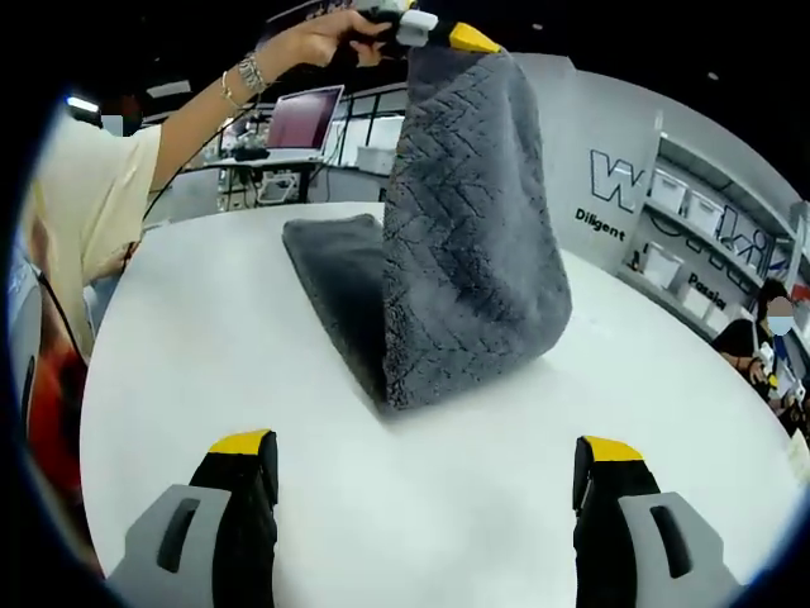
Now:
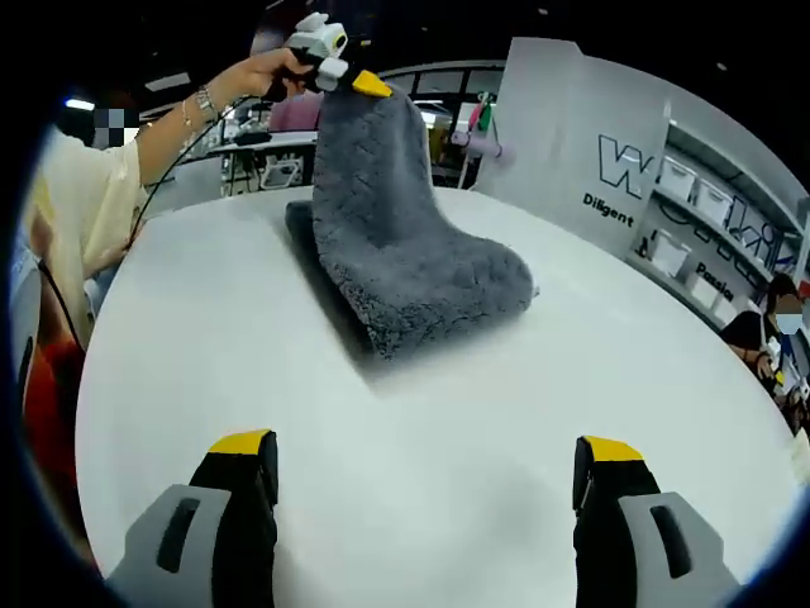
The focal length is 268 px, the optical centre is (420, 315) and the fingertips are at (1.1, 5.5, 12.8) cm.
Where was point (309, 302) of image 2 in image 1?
[314, 323]
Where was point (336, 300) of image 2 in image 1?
[343, 323]
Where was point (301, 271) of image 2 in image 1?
[304, 292]
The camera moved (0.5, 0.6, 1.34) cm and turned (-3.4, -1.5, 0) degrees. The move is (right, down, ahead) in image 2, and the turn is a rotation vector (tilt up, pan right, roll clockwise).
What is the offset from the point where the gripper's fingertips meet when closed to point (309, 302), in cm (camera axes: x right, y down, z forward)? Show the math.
Same point in image 1: (314, 323)
Lens distortion: too large to triangulate
Depth by eye: about 21.9 cm
Right of the camera: about -9.6 cm
Down from the camera: about -1.2 cm
From the fingertips = (right, down, depth) - fingertips = (-9.6, -1.2, 21.9) - (1.1, 5.5, 12.8) = (-10.7, -6.7, 9.1) cm
Between the fingers? no
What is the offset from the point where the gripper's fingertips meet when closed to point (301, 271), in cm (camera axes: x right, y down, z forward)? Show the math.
Same point in image 1: (304, 292)
Lens distortion: too large to triangulate
Depth by eye: about 25.7 cm
Right of the camera: about -12.3 cm
Down from the camera: about -4.6 cm
From the fingertips = (right, down, depth) - fingertips = (-12.3, -4.6, 25.7) - (1.1, 5.5, 12.8) = (-13.4, -10.1, 12.9) cm
Between the fingers? no
